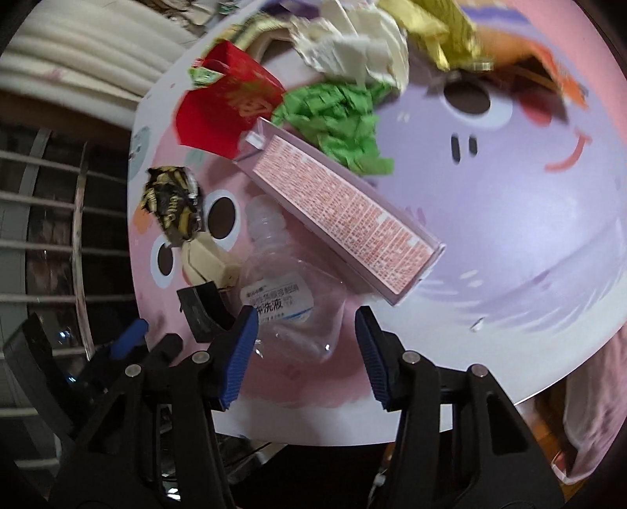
Q1. Measured side to side, is the pink carton larger than 20 millimeters?
A: No
B: Yes
A1. B

Q2. What's the range from the camera to the pink carton?
A: 54 millimeters
B: 27 millimeters
C: 215 millimeters
D: 108 millimeters
A2. D

